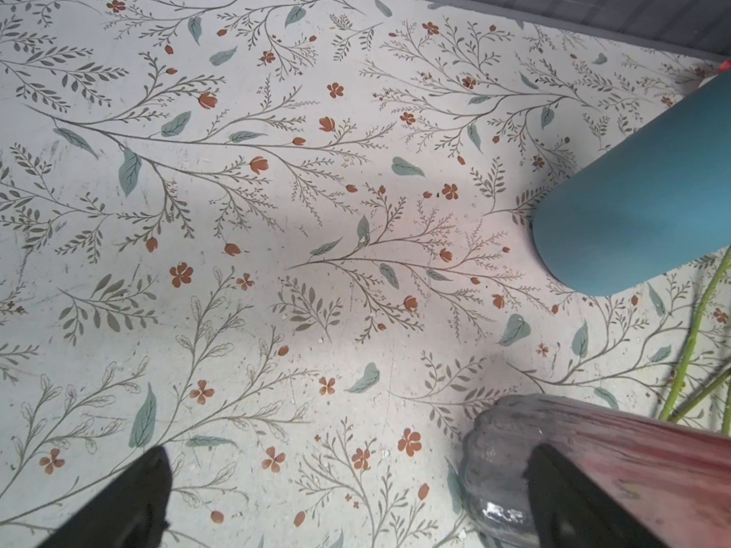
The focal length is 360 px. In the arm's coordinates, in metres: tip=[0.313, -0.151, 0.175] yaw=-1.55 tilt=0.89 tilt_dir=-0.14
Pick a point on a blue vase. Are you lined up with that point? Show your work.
Blue vase: at (700, 158)
Spot straight below the gripper: (301, 440)
Gap right in the picture ≈ 0.207 m
Gap up in the picture ≈ 0.135 m
Picture right, in the arm's axes = (cos(yaw), sin(yaw)) = (cos(-1.55), sin(-1.55)) = (0.021, -1.000)
Picture up, in the arm's axes = (-sin(yaw), cos(yaw)) = (1.000, 0.021)
Move = gap right × picture right + gap up × picture up = 0.207 × (0.021, -1.000) + 0.135 × (1.000, 0.021) = (0.139, -0.204) m
New position = tip + move = (0.313, -0.151) + (0.139, -0.204) = (0.452, -0.355) m
Length of the move = √(0.139² + (-0.204)²) = 0.247 m
Lined up (within 0.02 m)? 0.247 ≥ 0.02, so no
